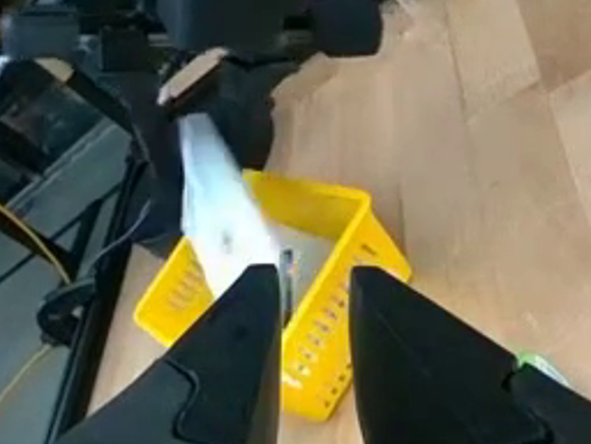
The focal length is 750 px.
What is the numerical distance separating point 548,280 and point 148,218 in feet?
1.164

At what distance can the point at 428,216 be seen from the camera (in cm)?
40.8

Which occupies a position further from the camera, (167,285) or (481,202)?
(167,285)

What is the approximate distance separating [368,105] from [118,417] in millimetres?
469

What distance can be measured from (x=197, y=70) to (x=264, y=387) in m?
0.744

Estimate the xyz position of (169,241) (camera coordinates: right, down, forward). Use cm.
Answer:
(-10.0, 1.5, 58.3)

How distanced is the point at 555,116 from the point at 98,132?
4.107m

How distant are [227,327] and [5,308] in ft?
12.812

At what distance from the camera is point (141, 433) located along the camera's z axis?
61 millimetres

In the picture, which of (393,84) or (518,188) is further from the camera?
(393,84)

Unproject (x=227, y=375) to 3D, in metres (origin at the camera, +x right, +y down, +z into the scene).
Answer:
(-0.007, 0.015, 0.073)

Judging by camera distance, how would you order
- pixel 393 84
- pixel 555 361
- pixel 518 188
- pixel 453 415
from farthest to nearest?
pixel 393 84
pixel 518 188
pixel 555 361
pixel 453 415

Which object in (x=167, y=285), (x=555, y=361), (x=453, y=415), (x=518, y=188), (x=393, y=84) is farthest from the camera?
(x=393, y=84)

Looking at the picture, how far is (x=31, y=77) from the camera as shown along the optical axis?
2.205 m

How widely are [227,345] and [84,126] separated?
14.897 ft

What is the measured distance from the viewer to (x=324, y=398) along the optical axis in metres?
0.363

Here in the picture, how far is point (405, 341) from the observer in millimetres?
83

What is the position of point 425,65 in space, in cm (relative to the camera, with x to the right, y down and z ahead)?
(8.4, -10.3, 49.5)

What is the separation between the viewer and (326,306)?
0.348 metres

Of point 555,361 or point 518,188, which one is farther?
point 518,188

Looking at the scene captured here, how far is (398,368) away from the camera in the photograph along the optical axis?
0.275ft

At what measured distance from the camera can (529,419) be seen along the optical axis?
0.066m

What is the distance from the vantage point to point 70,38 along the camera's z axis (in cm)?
32.3
